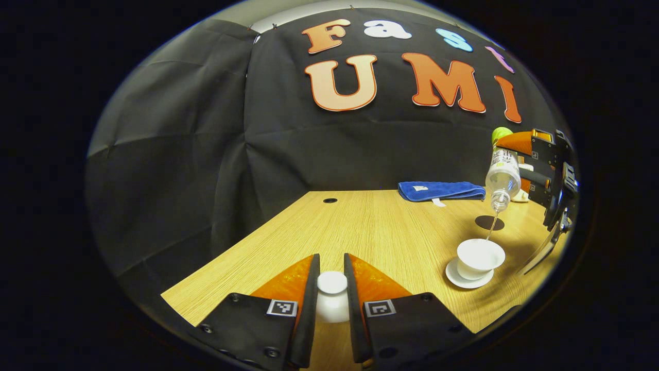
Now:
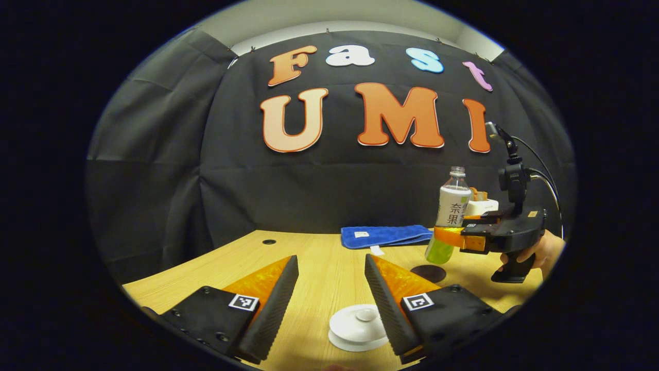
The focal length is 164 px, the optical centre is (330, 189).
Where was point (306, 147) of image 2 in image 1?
[362, 105]
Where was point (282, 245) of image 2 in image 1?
[345, 202]
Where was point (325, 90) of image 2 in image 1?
[373, 57]
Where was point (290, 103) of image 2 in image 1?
[338, 67]
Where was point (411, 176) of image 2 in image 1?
[459, 137]
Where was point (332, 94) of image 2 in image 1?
[380, 59]
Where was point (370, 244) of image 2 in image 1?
[432, 197]
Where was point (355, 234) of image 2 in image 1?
[414, 187]
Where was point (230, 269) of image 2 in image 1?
[308, 231]
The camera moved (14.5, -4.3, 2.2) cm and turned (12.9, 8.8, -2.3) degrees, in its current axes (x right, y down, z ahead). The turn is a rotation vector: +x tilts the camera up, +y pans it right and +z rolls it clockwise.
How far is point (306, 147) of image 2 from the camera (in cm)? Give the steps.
Same point in image 1: (362, 105)
Lens distortion: too large to triangulate
Depth by eye ≈ 65.1 cm
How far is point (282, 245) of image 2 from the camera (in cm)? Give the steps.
Same point in image 1: (345, 202)
Lens distortion: too large to triangulate
Depth by eye ≈ 56.5 cm
